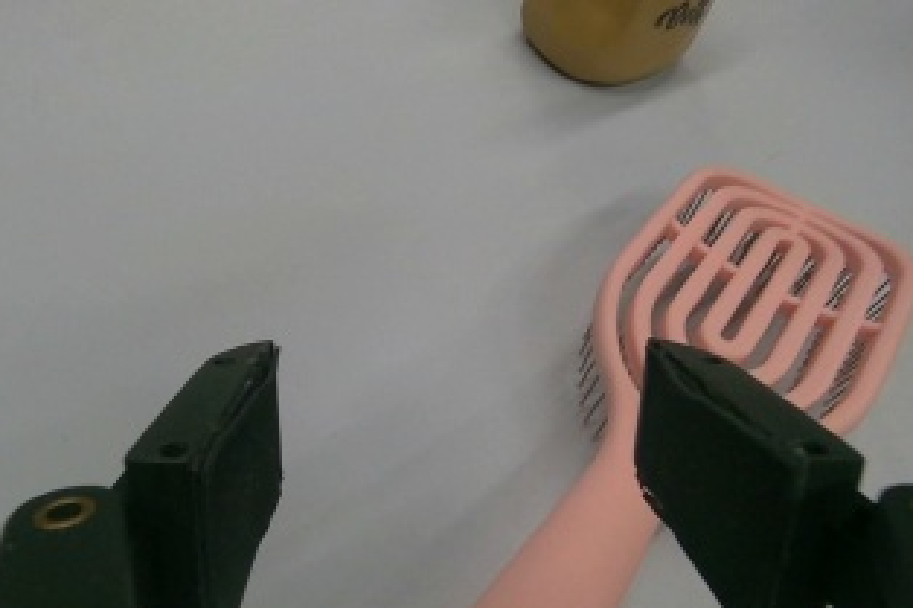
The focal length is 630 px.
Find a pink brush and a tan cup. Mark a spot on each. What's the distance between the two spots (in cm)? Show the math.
Pink brush: pixel (748, 277), depth: about 18.2 cm
Tan cup: pixel (612, 42), depth: about 26.9 cm
Difference in the image plane: about 11.1 cm
Depth difference = 26.9 - 18.2 = 8.7 cm
Distance = sqrt(difference in the image plane^2 + depth difference^2) = sqrt(11.1^2 + 8.7^2) = 14.1 cm
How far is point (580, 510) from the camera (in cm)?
14.4
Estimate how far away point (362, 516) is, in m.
0.164
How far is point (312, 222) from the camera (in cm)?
22.1
